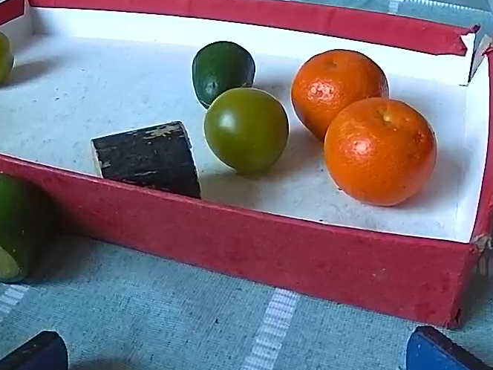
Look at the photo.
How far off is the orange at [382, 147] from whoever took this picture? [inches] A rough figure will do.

8 in

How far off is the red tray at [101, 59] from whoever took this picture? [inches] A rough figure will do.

13 in

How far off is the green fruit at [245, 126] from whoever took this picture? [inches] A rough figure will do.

9 in

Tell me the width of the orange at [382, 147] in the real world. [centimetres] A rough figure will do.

4 cm

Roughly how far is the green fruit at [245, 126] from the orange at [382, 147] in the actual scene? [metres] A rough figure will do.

0.06 m

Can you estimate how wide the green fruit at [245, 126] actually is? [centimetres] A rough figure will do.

4 cm

